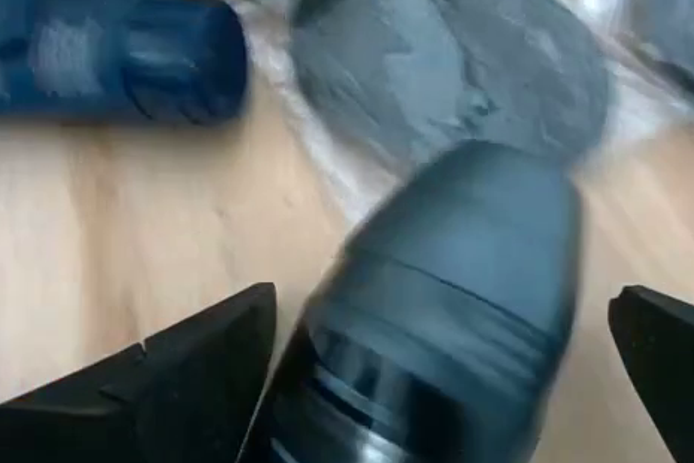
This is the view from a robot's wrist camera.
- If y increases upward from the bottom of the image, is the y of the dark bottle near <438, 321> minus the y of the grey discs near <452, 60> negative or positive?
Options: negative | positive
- negative
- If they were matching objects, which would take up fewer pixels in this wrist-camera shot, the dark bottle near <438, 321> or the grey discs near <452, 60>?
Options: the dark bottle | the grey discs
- the grey discs
